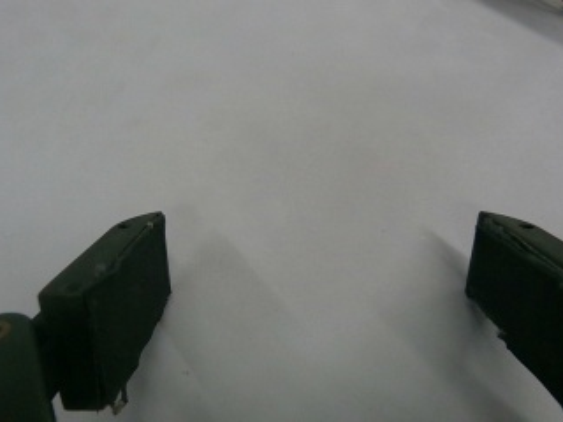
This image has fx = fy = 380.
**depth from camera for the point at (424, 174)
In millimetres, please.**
Somewhere near 120 millimetres.

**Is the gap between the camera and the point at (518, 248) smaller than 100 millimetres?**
yes

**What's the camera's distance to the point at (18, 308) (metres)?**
The point at (18, 308) sits about 0.091 metres away.

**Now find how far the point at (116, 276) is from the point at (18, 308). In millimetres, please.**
~41 millimetres

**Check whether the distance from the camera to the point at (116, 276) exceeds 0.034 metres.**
yes

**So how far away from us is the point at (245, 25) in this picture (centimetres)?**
Maybe 15.1 centimetres.

